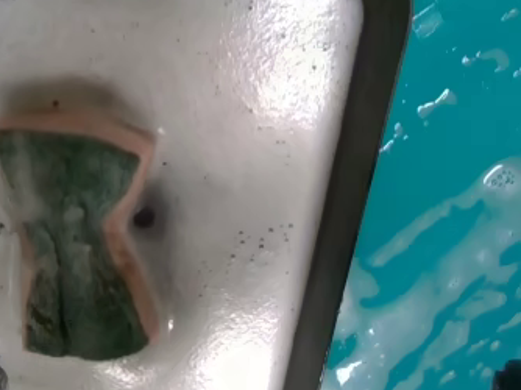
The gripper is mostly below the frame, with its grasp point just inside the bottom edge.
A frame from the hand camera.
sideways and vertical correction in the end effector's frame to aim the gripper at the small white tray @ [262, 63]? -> right: 0.6 cm, up: 3.7 cm
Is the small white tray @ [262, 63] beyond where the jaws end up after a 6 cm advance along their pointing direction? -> yes
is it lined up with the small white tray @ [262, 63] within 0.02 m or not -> no
